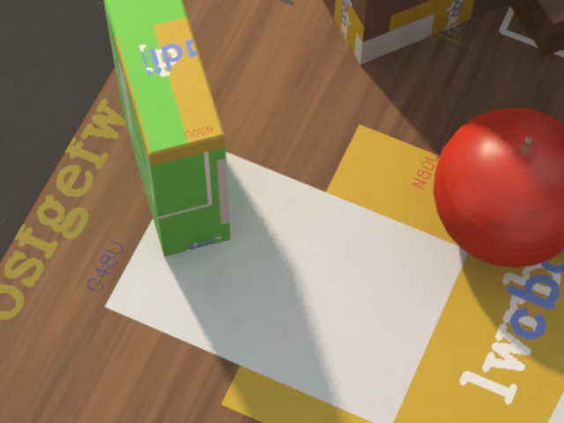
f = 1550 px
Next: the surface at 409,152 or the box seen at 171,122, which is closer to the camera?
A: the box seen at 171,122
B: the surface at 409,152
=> A
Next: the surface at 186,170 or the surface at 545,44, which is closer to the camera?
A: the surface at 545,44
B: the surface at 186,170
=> B
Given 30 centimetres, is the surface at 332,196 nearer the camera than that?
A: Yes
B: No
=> B
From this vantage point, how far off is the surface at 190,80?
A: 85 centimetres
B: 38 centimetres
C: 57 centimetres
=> C
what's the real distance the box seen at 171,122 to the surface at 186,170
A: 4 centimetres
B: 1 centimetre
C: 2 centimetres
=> C
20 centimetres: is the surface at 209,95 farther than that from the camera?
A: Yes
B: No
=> A
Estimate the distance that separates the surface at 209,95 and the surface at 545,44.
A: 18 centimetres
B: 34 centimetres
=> A
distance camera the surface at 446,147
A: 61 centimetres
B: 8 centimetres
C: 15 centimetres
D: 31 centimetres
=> A
